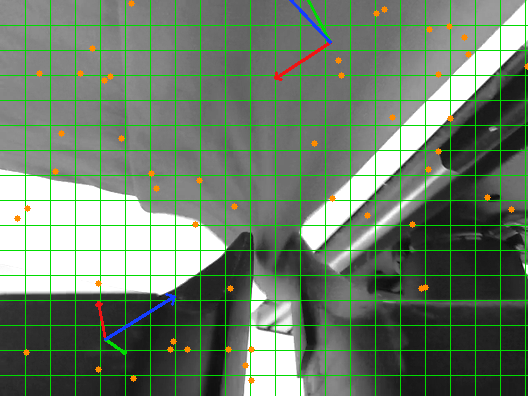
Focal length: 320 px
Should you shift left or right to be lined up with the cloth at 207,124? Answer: left
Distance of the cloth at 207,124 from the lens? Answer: 14.4 centimeters
